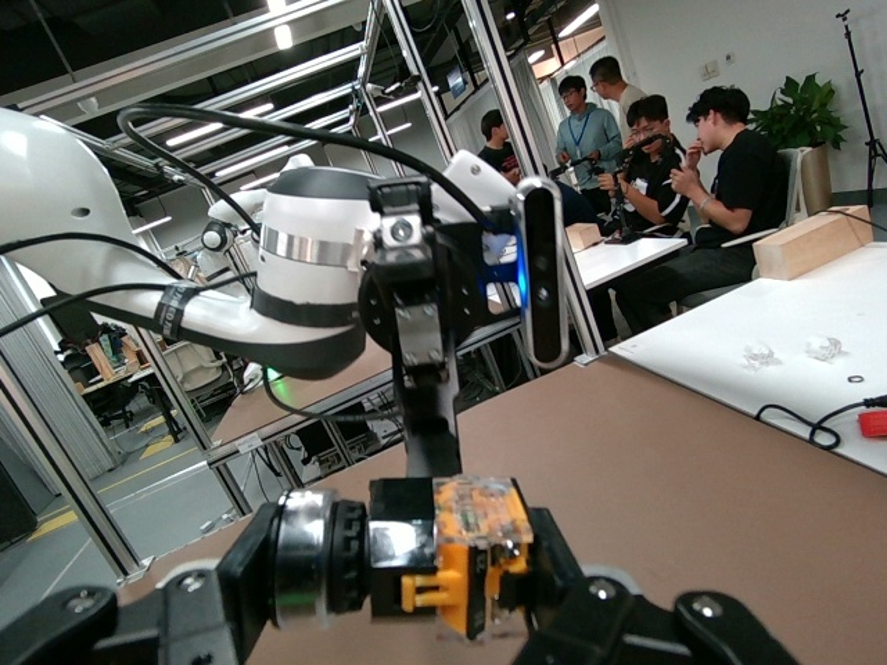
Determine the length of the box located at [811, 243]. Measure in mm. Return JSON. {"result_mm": 257}
